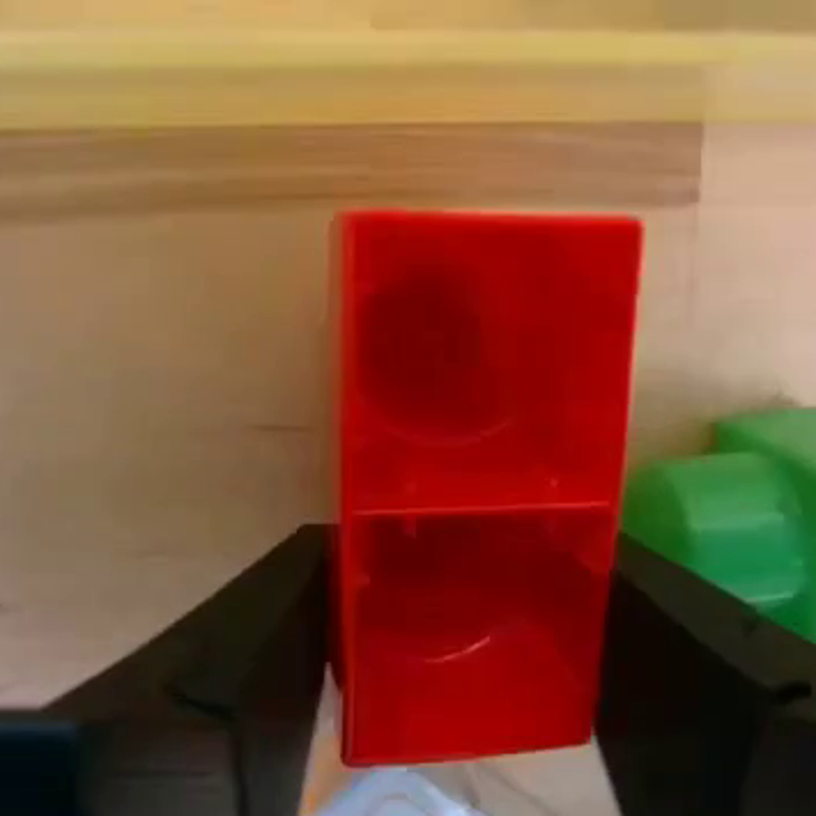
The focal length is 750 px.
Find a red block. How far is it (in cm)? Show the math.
Location: (486, 297)
Edge pixels: (481, 755), (491, 215)
Apparent span = √((491 − 481)² + (755 − 215)²) = 540 px
Actual span ≈ 6.2 cm
Depth = focal length × actual span ÷ apparent span = 750 × 6.2 ÷ 540 = 8.6 cm
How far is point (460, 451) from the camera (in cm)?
8.3
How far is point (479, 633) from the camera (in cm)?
8.6
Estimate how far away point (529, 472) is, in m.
0.083
